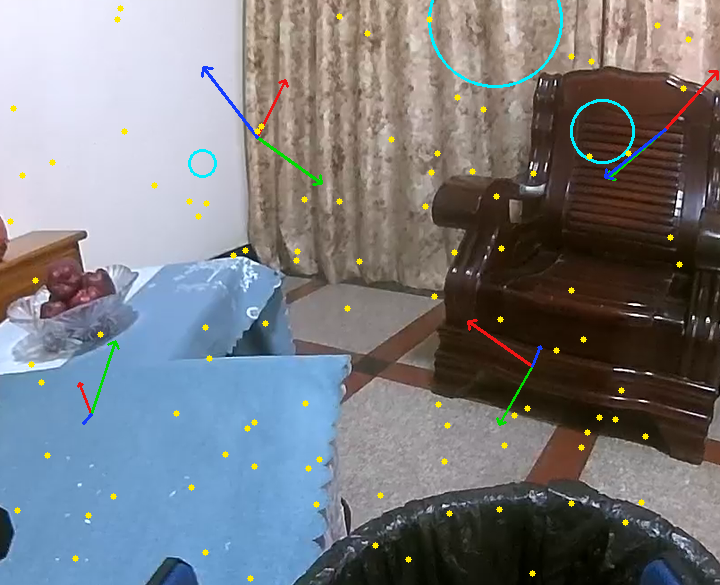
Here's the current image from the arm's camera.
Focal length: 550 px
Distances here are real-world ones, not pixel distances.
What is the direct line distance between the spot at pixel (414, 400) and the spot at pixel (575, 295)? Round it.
0.6 m
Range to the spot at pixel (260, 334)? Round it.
1.3 m
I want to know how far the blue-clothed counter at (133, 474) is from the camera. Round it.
0.5 m
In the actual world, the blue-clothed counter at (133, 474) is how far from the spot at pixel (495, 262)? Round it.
1.2 m
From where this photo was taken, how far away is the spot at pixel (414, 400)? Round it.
1.6 m
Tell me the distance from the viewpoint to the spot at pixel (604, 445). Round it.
1.3 m
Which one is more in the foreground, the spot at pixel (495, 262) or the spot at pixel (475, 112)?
the spot at pixel (495, 262)
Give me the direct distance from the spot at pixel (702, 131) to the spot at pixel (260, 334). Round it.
1.5 m
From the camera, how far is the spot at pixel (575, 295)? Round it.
1.3 m
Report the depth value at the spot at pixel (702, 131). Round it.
1.5 m
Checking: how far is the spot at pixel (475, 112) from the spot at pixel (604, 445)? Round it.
1.5 m
